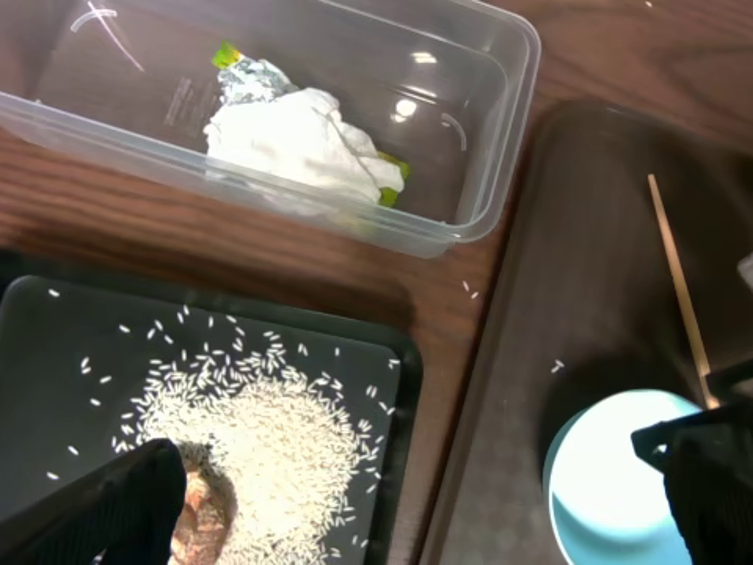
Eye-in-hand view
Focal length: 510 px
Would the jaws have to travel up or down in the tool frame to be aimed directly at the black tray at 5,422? Down.
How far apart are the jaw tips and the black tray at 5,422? About 32.5 cm.
